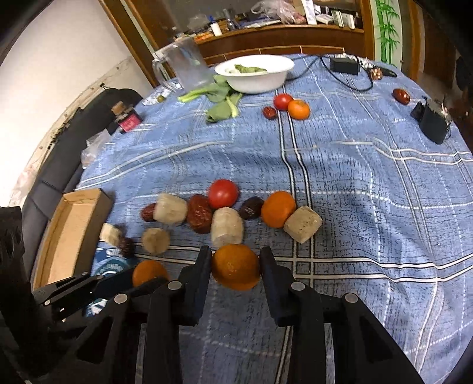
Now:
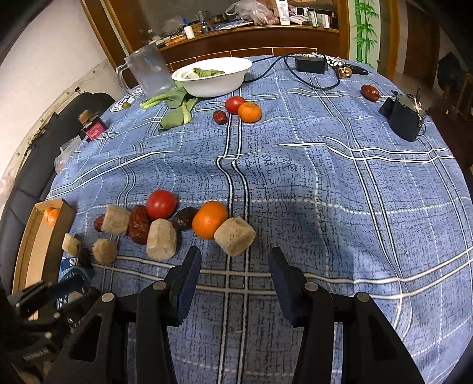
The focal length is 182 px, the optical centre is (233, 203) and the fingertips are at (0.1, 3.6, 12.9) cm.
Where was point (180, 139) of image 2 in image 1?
[232, 132]
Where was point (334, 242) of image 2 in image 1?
[387, 230]
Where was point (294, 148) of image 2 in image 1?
[348, 146]
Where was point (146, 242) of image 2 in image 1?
[209, 231]
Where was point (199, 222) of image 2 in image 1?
[271, 211]
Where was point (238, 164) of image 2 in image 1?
[303, 157]
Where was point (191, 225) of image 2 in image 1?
[259, 214]
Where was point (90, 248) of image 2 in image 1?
[134, 239]
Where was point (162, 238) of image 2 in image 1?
[231, 226]
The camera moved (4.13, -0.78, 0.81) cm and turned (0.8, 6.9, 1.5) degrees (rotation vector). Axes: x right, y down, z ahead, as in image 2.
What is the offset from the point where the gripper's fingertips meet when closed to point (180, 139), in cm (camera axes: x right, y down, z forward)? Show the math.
Match in image 1: (232, 132)
Lens distortion: too large to triangulate
Depth by eye ≈ 24.1 cm
Right of the camera ≈ -7.6 cm
Down from the camera ≈ -9.2 cm
Offset = (right, down, depth) − fingertips = (-7.6, -9.2, 24.1) − (0.1, 3.6, 12.9) = (-7.7, -12.8, 11.2) cm
Would the fingertips close on that exact spot? no
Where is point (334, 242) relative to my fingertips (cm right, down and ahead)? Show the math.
Match in image 1: (387, 230)
Lens distortion: too large to triangulate
Depth by eye ≈ 11.8 cm
Right of the camera ≈ 7.5 cm
Down from the camera ≈ 2.9 cm
Offset = (right, down, depth) − fingertips = (7.5, 2.9, 11.8) − (0.1, 3.6, 12.9) = (7.4, -0.7, -1.1) cm
Would the fingertips close on that exact spot? no
